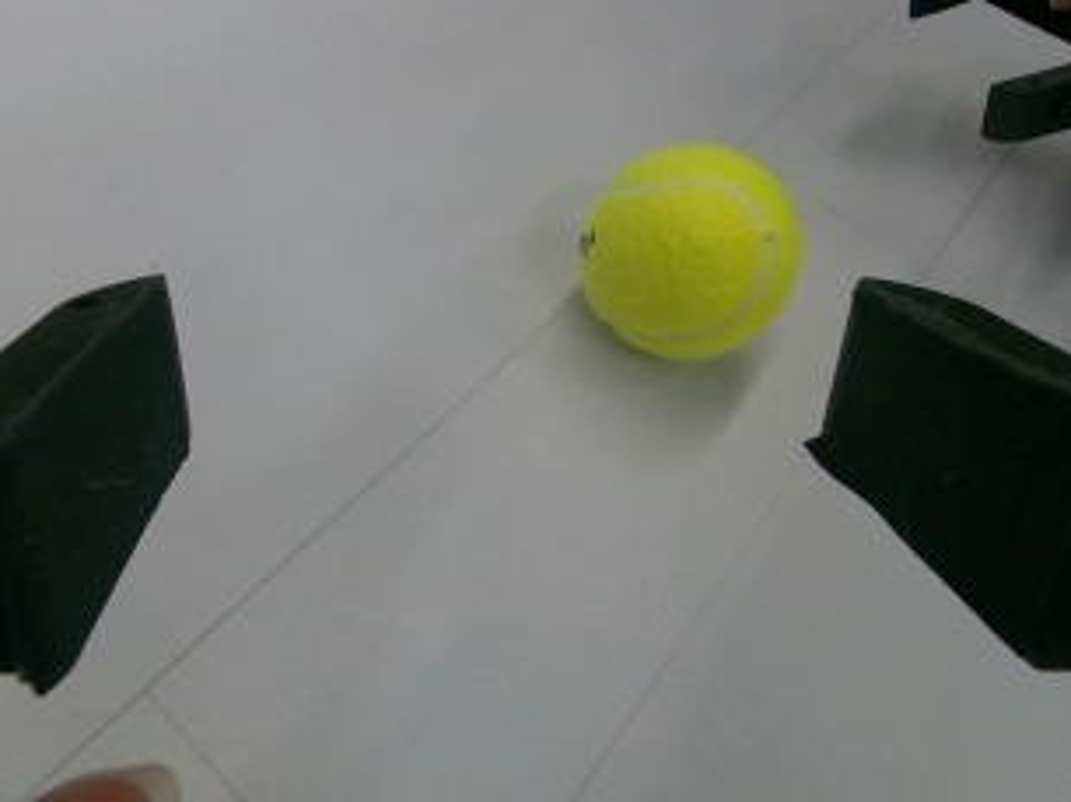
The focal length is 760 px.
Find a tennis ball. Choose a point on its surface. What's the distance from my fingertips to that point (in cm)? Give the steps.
Where the fingertips would meet: at (492, 349), depth: about 10.8 cm
Tennis ball: at (691, 239), depth: about 21.1 cm
Forward = object depth - fingertip depth = 21.1 - 10.8 = 10.3 cm
Right of the fingertips: about 6.0 cm
Down from the fingertips: about -3.5 cm
Straight-line distance = sqrt(forward^2 + right^2 + down^2) = sqrt(10.3^2 + 6.0^2 + (-3.5)^2) = 12.4 cm
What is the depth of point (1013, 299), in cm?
31.1
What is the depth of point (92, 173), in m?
0.255
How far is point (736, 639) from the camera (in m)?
0.210
